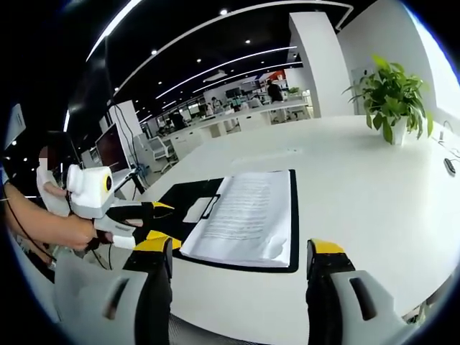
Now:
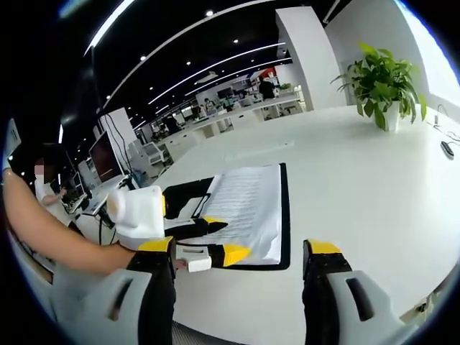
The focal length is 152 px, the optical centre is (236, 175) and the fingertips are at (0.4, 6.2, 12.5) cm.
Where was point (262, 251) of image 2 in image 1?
[272, 254]
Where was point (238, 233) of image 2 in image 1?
[248, 236]
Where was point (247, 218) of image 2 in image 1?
[258, 221]
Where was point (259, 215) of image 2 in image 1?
[270, 219]
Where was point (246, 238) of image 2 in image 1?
[257, 241]
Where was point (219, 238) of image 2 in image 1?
[229, 239]
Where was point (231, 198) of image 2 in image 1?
[242, 201]
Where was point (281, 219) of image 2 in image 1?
[290, 224]
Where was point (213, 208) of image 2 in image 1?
[223, 210]
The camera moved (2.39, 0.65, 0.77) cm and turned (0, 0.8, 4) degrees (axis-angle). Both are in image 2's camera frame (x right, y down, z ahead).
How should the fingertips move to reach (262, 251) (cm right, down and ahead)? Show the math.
Same point in image 1: (272, 254)
Lens distortion: too large to triangulate
Depth: about 20.6 cm
Right of the camera: about 4.0 cm
Down from the camera: about 11.4 cm
From the fingertips = (right, down, depth) - fingertips = (4.0, 11.4, 20.6) - (0.4, 6.2, 12.5) = (3.6, 5.2, 8.1) cm
Between the fingers? no
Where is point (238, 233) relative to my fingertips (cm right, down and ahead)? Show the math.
Same point in image 1: (248, 236)
Lens distortion: too large to triangulate
Depth: about 25.8 cm
Right of the camera: about 0.4 cm
Down from the camera: about 10.4 cm
From the fingertips = (right, down, depth) - fingertips = (0.4, 10.4, 25.8) - (0.4, 6.2, 12.5) = (0.0, 4.2, 13.3) cm
Between the fingers? no
